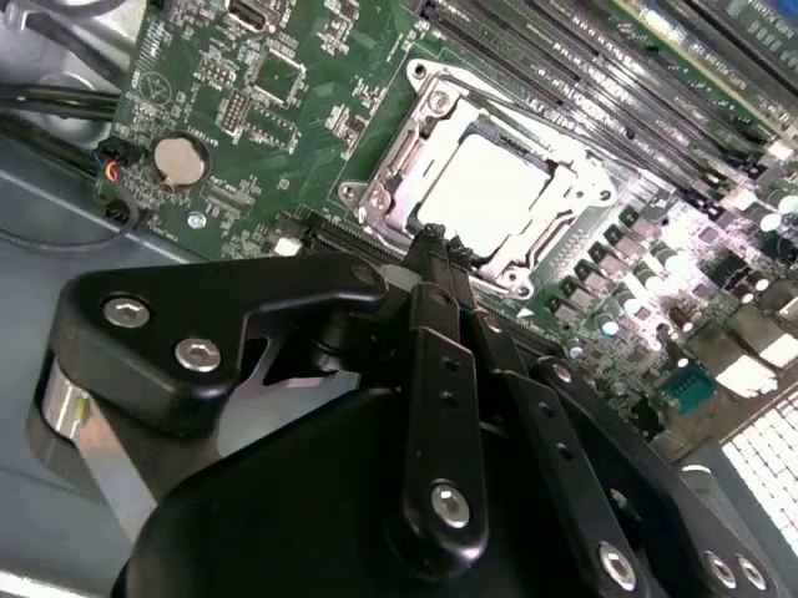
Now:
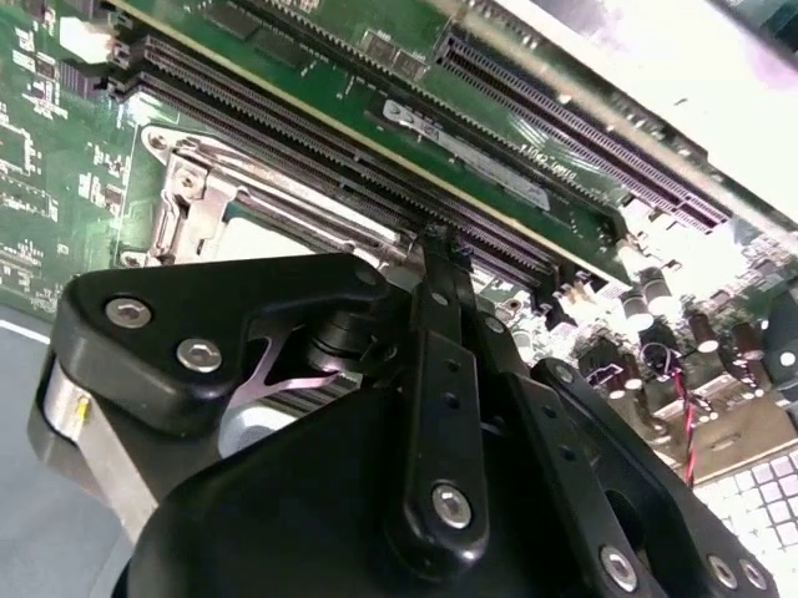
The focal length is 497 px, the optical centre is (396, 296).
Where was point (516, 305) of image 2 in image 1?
[667, 222]
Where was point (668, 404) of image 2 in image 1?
[792, 301]
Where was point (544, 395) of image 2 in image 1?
on the gripper
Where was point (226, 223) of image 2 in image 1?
[460, 144]
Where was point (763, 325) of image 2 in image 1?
out of view
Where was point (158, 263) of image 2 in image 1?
[381, 188]
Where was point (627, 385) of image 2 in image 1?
[758, 287]
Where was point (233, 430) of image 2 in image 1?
hidden
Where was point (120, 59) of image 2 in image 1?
out of view
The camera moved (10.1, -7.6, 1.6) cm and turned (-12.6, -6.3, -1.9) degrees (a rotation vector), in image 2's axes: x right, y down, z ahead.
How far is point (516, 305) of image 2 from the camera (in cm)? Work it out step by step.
Same point in image 1: (667, 222)
Lens distortion: small
Corrected for the turn = (667, 222) rotated by (12.6, 6.3, 1.9) degrees = (767, 106)
Shift in x = 767 - 516 = 251 px
Pixels from centre = 767 - 396 = 371 px
Depth = (focal length * move right - pixels from centre * move ahead) / shift = (497 * 10.1 - 371 * 1.6) / 251 = (5019.7 - 593.6) / 251 = 4426.1 / 251 = 17.6 cm
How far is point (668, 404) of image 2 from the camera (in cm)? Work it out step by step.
Same point in image 1: (792, 301)
Lens distortion: small
Corrected for the turn = (792, 301) rotated by (12.6, 6.3, 1.9) degrees = (902, 201)
Shift in x = 902 - 668 = 234 px
Pixels from centre = 902 - 396 = 506 px
Depth = (focal length * move right - pixels from centre * move ahead) / shift = (497 * 10.1 - 506 * 1.6) / 234 = (5019.7 - 809.6) / 234 = 4210.1 / 234 = 18.0 cm
